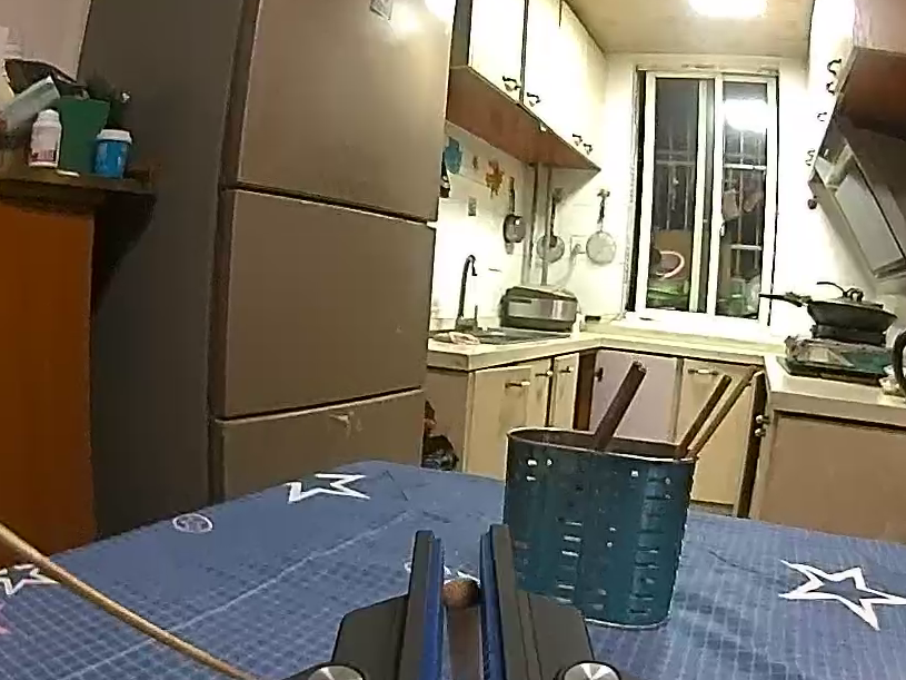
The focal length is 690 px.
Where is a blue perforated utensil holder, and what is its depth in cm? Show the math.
Position in the image: (591, 521)
Opposite edges: (504, 515), (681, 539)
Size in the image = √((681 - 504)² + (539 - 515)²) = 179 px
Real size ≈ 14.2 cm
Distance from the camera = focal length · real size / size in the image = 690 · 14.2 / 179 = 54.7 cm
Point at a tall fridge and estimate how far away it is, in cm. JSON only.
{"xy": [277, 33], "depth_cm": 95.3}
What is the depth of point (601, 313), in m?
3.563
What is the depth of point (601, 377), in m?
3.155
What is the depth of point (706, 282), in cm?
345.5
